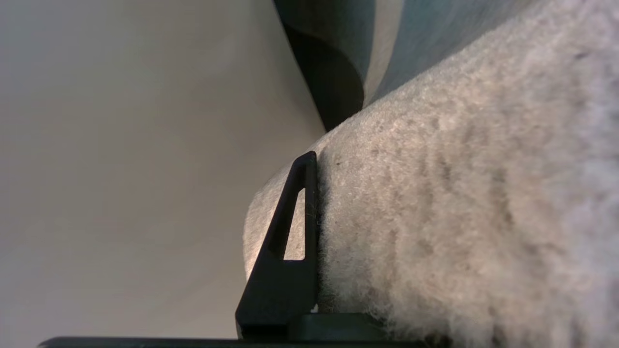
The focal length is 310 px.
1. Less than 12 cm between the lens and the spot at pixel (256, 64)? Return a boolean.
False
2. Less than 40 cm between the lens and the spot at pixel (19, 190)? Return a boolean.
True
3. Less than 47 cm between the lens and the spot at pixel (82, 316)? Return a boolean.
True
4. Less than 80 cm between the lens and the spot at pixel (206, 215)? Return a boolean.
True
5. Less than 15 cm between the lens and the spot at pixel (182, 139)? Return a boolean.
False
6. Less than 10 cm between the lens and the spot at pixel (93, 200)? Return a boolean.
False
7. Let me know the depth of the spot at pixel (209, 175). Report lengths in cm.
29.1 cm.
